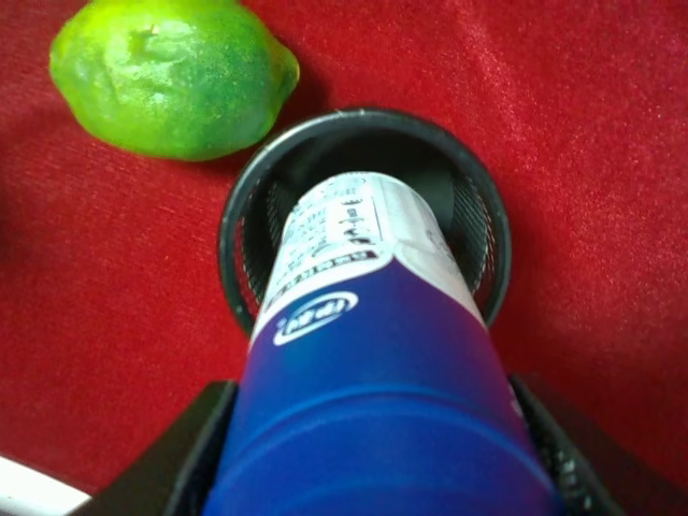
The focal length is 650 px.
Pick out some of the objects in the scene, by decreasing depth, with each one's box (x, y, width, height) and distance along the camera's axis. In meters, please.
1. black mesh cup: [219, 109, 293, 224]; 0.224 m
2. green lime: [49, 0, 250, 161]; 0.221 m

